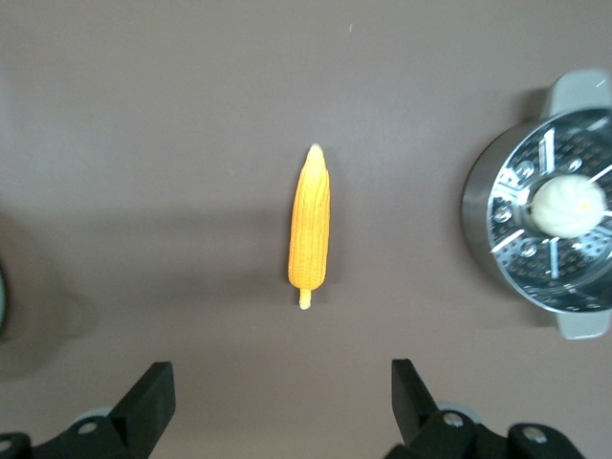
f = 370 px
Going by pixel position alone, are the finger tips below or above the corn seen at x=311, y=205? The finger tips appear below the corn seen at x=311, y=205 in the photo.
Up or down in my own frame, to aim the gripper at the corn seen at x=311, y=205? It's up in the gripper's frame.
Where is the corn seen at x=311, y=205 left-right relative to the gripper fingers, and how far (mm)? Something like 17 millimetres to the right.
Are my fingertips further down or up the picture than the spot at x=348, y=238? In the picture, the fingertips appear further down.
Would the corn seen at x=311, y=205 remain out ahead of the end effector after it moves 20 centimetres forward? Yes
